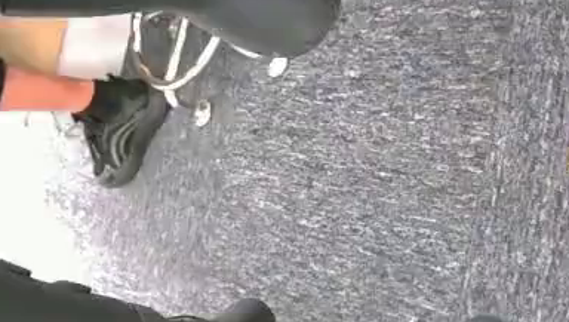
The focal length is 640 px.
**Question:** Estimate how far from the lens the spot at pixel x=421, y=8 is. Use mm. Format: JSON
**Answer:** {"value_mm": 759}

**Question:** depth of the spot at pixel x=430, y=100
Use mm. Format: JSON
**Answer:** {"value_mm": 736}

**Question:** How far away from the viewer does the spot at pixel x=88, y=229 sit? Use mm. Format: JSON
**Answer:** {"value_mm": 1369}

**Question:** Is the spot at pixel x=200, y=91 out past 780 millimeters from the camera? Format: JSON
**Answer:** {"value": true}

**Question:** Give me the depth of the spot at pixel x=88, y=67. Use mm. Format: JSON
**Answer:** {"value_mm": 1274}

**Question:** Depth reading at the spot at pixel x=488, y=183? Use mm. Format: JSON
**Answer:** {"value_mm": 666}

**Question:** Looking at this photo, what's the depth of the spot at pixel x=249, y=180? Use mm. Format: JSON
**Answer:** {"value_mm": 977}

